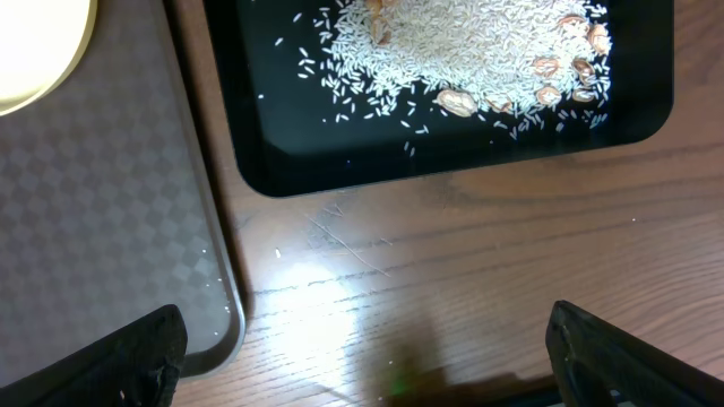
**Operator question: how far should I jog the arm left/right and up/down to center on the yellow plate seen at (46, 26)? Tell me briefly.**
20.7cm to the left and 7.7cm up in the gripper's frame.

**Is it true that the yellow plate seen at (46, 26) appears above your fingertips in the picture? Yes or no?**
Yes.

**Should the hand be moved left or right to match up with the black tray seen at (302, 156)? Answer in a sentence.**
I'd say left.

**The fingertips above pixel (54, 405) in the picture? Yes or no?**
Yes.

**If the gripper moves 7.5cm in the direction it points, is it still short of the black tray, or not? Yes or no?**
Yes.

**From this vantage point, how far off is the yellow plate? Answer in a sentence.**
That's 24.0cm.

